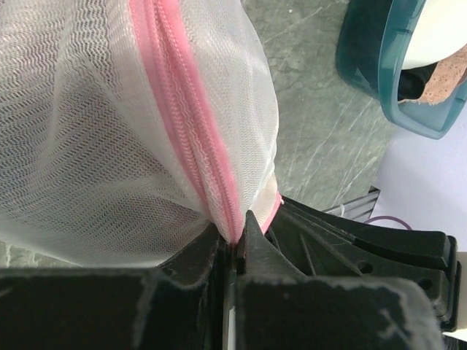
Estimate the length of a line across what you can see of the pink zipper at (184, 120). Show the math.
Actual span ~ 1.5 cm
Edge pixels: (165, 127), (212, 111)
Apparent span = sqrt((212 - 165)**2 + (127 - 111)**2) = 50 px
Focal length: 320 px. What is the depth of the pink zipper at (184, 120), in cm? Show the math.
Distance from the camera = focal length * actual span / apparent span = 320 * 1.5 / 50 = 9.6 cm
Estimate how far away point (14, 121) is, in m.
0.104
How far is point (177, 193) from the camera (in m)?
0.114
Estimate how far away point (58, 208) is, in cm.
11.5
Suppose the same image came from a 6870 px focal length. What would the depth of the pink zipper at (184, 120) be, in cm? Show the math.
Distance from the camera = focal length * actual span / apparent span = 6870 * 1.5 / 50 = 206.1 cm
